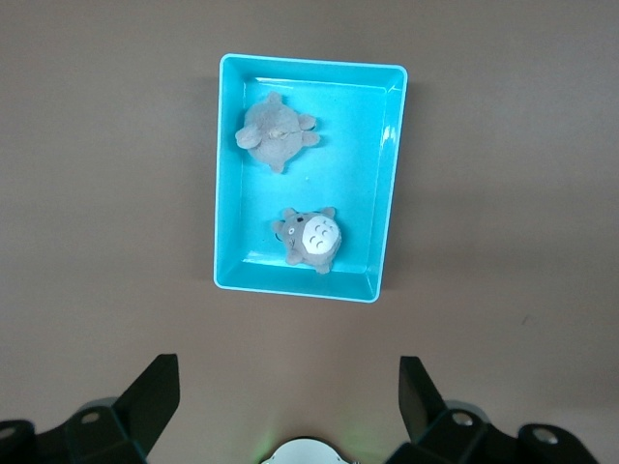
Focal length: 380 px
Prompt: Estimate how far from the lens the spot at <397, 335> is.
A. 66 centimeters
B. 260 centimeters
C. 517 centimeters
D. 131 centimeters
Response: A.

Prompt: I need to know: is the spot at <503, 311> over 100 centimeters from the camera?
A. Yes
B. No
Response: B.

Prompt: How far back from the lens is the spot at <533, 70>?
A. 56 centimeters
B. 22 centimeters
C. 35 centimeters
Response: A.

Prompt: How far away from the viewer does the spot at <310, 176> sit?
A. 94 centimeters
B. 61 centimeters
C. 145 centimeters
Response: B.

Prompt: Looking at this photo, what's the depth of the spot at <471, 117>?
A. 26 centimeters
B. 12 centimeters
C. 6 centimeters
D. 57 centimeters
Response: D.

